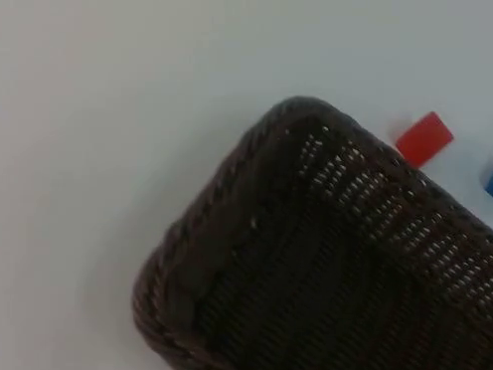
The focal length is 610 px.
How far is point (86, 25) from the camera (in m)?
0.415
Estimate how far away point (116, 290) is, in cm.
36.5
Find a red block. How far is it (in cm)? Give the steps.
Pixel: (428, 134)
Opposite edges: (412, 126), (435, 153)
Apparent size = √((435 − 412)² + (153 − 126)²) = 35 px
True size ≈ 2.7 cm
Depth = focal length × true size / apparent size = 610 × 2.7 / 35 = 47.1 cm
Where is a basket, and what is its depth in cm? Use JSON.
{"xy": [322, 271], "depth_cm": 42.2}
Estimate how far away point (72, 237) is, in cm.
36.4
